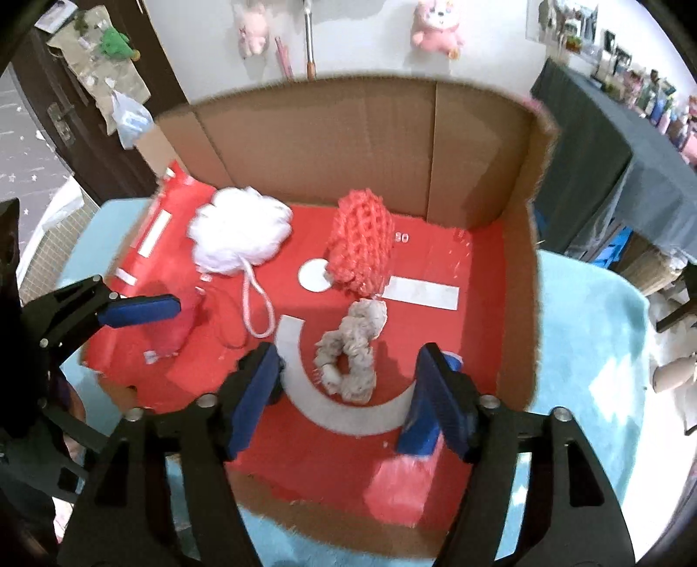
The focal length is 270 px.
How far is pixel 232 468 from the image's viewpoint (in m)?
0.152

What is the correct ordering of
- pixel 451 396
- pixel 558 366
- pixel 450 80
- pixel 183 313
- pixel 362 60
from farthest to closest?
pixel 362 60, pixel 183 313, pixel 558 366, pixel 450 80, pixel 451 396

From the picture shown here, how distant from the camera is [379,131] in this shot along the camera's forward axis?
0.574 feet

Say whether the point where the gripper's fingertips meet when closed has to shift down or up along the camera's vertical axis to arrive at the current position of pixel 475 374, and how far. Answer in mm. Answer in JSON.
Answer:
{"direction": "down", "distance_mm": 31}

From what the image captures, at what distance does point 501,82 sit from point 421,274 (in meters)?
1.056

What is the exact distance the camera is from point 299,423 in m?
0.175

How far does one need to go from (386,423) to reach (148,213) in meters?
0.308

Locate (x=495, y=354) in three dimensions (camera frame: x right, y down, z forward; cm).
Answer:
(10.1, 5.1, 15.6)

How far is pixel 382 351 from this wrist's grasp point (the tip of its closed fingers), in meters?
0.073

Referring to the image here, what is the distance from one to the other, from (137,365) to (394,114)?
0.327m

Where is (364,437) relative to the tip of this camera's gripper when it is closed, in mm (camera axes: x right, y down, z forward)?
(12, 74, 36)

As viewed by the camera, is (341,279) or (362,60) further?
(362,60)

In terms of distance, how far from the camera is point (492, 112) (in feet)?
0.422

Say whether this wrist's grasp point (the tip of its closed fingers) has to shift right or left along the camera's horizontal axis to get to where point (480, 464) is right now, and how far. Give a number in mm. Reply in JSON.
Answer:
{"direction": "right", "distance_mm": 34}

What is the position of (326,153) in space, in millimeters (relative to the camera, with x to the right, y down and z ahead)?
(-17, -104, 208)

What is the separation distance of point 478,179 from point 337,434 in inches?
8.50

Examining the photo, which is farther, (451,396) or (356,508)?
(356,508)

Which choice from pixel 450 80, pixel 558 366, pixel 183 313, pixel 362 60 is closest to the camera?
pixel 450 80

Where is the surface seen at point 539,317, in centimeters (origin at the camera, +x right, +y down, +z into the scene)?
(9.9, 2.0, 11.1)

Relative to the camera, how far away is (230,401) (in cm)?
7.5

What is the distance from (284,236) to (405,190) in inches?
4.40

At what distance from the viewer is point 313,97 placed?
0.528ft

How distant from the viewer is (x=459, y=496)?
0.125 metres

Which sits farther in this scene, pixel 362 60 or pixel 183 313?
pixel 362 60

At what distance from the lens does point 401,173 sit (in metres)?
0.204

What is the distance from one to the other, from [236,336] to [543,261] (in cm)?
29.4

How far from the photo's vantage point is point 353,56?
826mm
